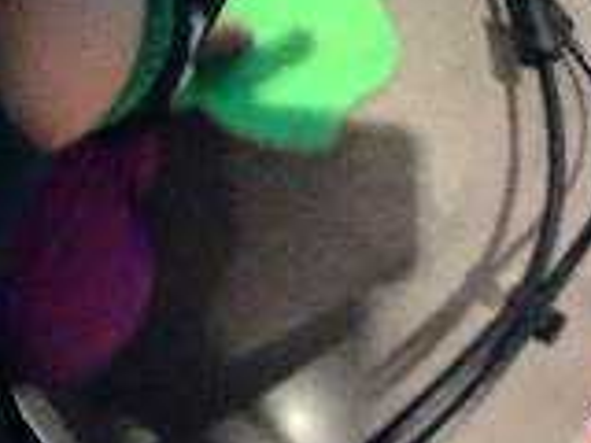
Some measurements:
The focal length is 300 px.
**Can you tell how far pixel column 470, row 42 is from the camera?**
Approximately 2.6in

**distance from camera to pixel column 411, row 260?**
Approximately 2.7in

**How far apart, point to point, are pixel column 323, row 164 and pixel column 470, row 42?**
Approximately 2.3in

